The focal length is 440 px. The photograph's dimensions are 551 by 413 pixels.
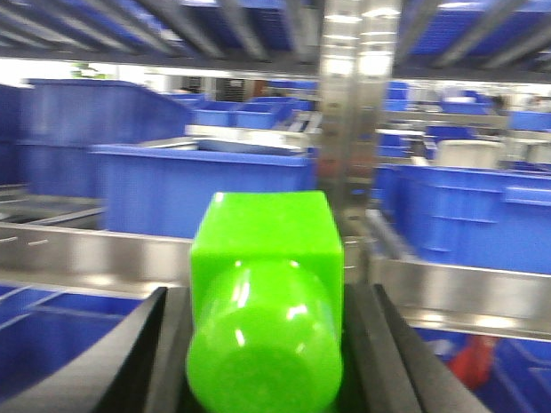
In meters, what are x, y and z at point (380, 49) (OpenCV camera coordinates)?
(0.173, -0.258, 0.716)

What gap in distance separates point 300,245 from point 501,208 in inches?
27.01

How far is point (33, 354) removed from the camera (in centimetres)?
123.9

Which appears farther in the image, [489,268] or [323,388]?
[489,268]

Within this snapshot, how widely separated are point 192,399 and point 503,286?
66.1cm

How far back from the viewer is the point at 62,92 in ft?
3.45

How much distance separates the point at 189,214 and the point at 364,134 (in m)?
0.32

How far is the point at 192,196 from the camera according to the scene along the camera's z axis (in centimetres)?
69.6

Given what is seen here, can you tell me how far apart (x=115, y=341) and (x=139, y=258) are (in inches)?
26.78

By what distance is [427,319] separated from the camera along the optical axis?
2.237 feet

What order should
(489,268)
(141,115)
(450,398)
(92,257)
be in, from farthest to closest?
(141,115)
(92,257)
(489,268)
(450,398)

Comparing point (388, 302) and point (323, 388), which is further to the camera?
point (388, 302)

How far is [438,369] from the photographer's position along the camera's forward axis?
0.258 feet

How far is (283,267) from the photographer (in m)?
0.09

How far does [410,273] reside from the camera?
681 millimetres

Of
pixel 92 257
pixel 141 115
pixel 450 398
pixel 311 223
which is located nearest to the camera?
pixel 450 398

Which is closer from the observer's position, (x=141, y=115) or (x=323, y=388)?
(x=323, y=388)

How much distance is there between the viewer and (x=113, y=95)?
3.400ft

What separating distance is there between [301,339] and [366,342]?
0.02m

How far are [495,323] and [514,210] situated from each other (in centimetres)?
17.2

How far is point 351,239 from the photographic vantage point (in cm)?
76.6

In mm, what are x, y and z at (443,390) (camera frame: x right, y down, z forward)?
(27, 30, 74)

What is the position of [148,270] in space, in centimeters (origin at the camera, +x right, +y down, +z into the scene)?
(-20.8, 10.5, 71.6)
